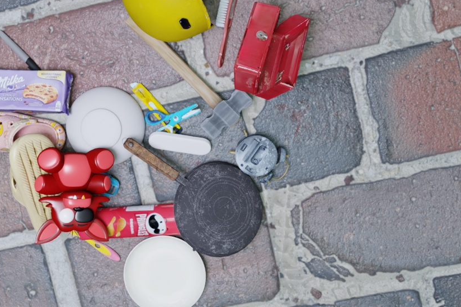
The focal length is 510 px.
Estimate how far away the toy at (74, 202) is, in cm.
105.9
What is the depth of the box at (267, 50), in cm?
102.6
